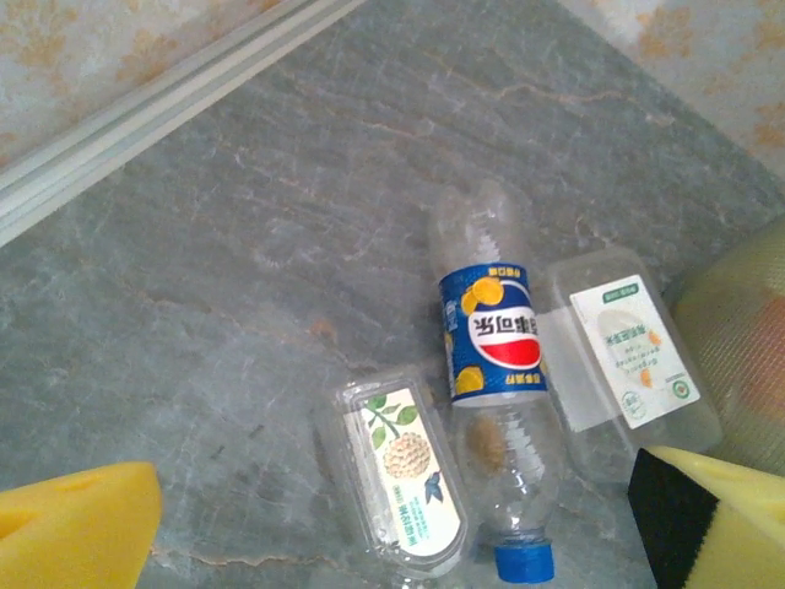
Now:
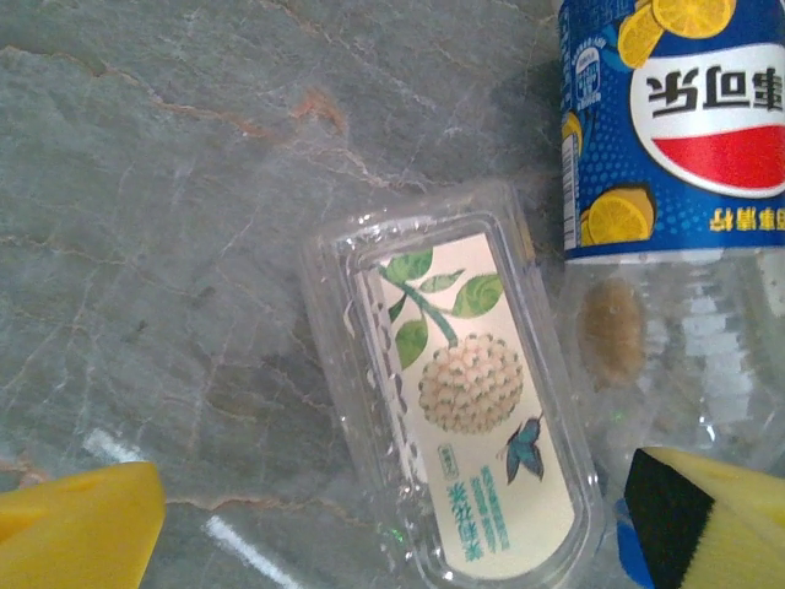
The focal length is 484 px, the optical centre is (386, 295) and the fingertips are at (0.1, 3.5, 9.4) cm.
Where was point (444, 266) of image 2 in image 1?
[392, 402]
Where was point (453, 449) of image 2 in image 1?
[400, 487]
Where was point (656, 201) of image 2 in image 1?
[483, 372]
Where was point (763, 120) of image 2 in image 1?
[522, 337]
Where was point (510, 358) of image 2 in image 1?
[423, 443]
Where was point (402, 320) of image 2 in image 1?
[374, 427]
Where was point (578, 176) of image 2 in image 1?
[452, 361]
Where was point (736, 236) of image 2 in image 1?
[518, 386]
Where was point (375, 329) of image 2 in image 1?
[362, 432]
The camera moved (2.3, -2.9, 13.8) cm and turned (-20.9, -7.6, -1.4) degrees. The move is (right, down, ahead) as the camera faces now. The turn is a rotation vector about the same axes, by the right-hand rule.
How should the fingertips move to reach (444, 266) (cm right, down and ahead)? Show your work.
Match in image 1: (392, 402)
Lens distortion: small
Without the rotation = (392, 402) rotated by (20.9, 7.6, 1.4) degrees = (456, 224)
Disparity in y = 224 - 266 = -42 px
Pixels from centre = 224 - 295 = -71 px
Depth = (focal length · move down - pixels from centre · move ahead) / disparity = (484 · (-2.9) - (-71) · 13.8) / (-42) = (-1403.6 - (-979.8)) / (-42) = -423.8 / (-42) = 10.1 cm
Right of the camera = (x - centre x) · depth / focal length = (444 - 386) · 10.1 / 484 = 1.2 cm
Down from the camera = (y - centre y) · depth / focal length = (266 - 295) · 10.1 / 484 = -0.6 cm
From the fingertips = (right, down, depth) - fingertips = (1.2, -0.6, 10.1) - (0.1, 3.5, 9.4) = (1.1, -4.1, 0.7) cm
Between the fingers? no
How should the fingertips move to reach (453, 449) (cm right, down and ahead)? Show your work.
Match in image 1: (400, 487)
Lens distortion: small
Without the rotation = (400, 487) rotated by (20.9, 7.6, 1.4) degrees = (460, 303)
Disparity in y = 303 - 449 = -146 px
Pixels from centre = 303 - 295 = 8 px
Depth = (focal length · move down - pixels from centre · move ahead) / disparity = (484 · (-2.9) - 8 · 13.8) / (-146) = (-1403.6 - 110.4) / (-146) = -1514 / (-146) = 10.4 cm
Right of the camera = (x - centre x) · depth / focal length = (453 - 386) · 10.4 / 484 = 1.4 cm
Down from the camera = (y - centre y) · depth / focal length = (449 - 295) · 10.4 / 484 = 3.3 cm
From the fingertips = (right, down, depth) - fingertips = (1.4, 3.3, 10.4) - (0.1, 3.5, 9.4) = (1.3, -0.2, 1.0) cm
Between the fingers? maybe
